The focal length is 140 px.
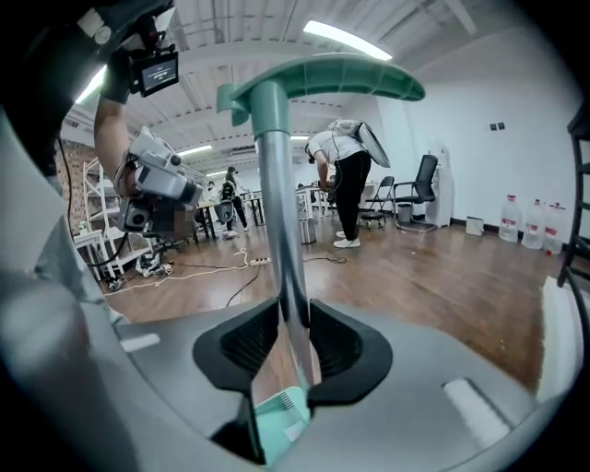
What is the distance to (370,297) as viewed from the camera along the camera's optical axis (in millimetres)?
689

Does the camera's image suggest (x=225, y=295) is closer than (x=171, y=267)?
Yes

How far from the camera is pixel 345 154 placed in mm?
1100

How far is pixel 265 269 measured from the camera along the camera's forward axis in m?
1.255

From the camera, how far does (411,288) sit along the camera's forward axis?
653 millimetres

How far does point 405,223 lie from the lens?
6.077 feet

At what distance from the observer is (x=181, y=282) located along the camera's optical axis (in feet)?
3.591

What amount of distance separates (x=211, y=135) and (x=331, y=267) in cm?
500.2

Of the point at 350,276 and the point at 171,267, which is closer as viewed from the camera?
the point at 350,276

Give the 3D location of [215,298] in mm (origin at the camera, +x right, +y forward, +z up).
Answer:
(-570, 877, -472)

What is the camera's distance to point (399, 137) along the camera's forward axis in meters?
1.737

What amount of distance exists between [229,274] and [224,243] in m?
1.289

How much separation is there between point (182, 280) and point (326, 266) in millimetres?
1385

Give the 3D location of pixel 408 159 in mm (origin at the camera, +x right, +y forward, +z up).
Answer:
(1860, 1740, 1187)

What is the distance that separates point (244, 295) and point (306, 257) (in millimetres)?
688

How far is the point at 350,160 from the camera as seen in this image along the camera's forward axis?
111.6 centimetres

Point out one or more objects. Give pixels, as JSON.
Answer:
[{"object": "pole", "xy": [277, 212]}]

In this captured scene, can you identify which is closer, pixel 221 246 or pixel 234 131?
pixel 221 246
